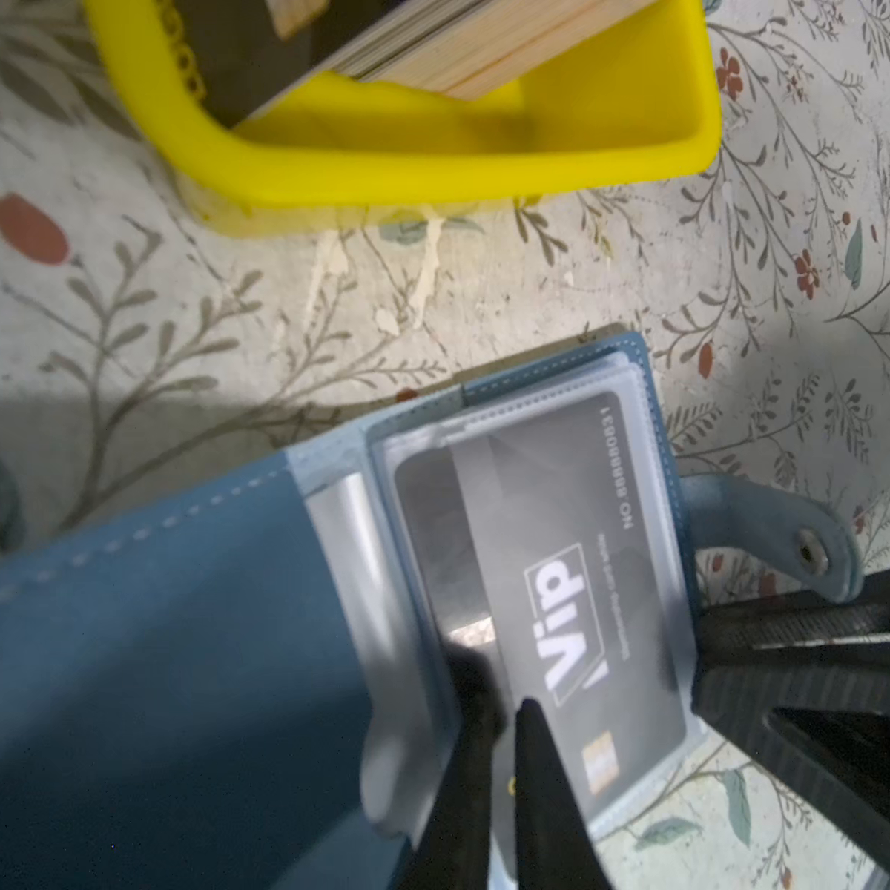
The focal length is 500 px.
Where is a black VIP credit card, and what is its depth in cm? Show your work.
Pixel: (523, 521)
Edge pixels: (501, 427), (611, 801)
Size in pixels = √((611 - 501)² + (801 - 427)²) = 390 px
Real size ≈ 7.9 cm
Distance from the camera = focal length · real size / size in pixels = 500 · 7.9 / 390 = 10.1 cm
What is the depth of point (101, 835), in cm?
6.7
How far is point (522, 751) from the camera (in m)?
0.080
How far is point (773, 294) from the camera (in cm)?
18.3
